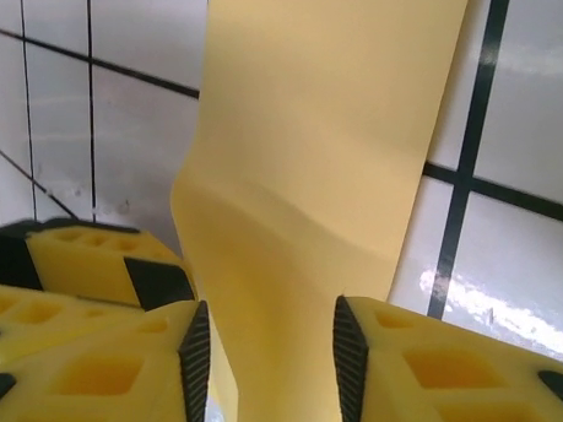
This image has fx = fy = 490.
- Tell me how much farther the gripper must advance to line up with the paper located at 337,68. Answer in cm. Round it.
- 6 cm along the approach axis.
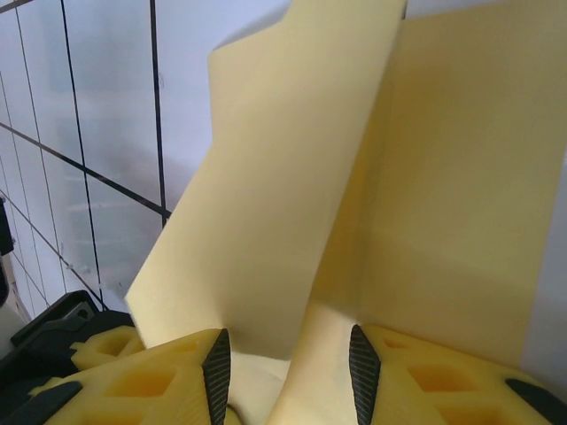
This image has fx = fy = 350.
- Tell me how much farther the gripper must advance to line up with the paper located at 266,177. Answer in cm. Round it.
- 2 cm along the approach axis.
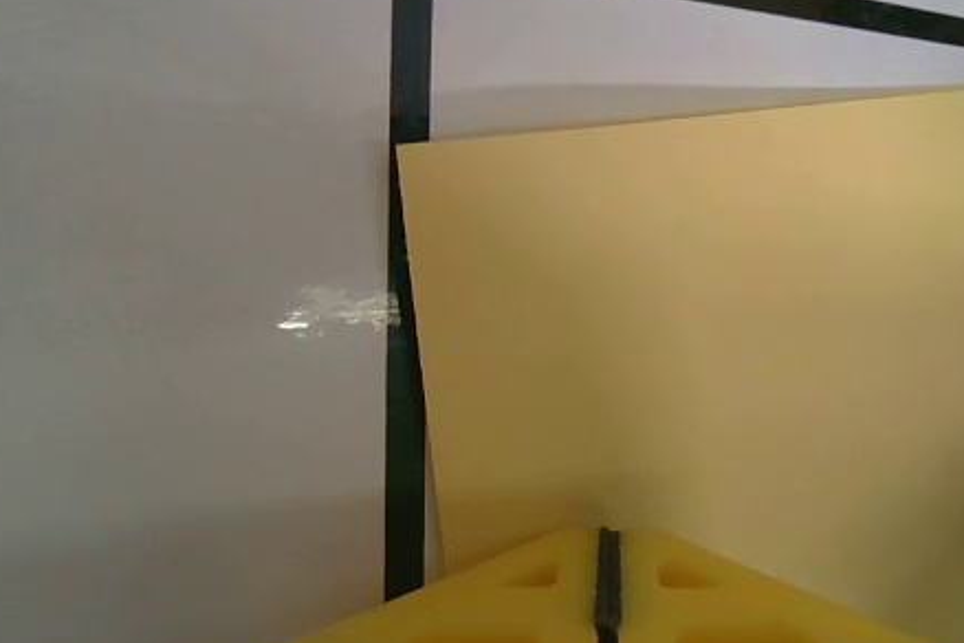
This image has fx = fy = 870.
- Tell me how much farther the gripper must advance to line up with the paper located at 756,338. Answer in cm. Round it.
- 2 cm along the approach axis.
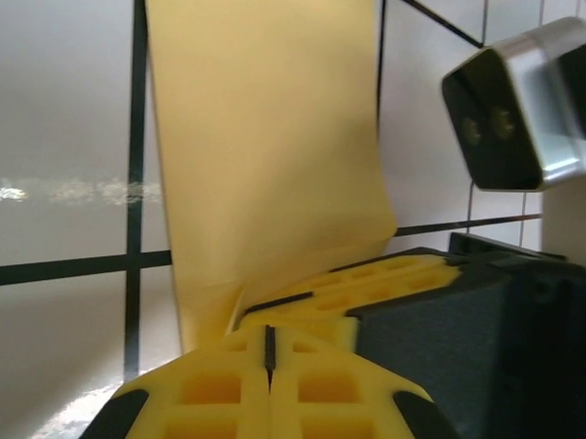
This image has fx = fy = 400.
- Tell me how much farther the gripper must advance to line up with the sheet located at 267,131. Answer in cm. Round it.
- 5 cm along the approach axis.
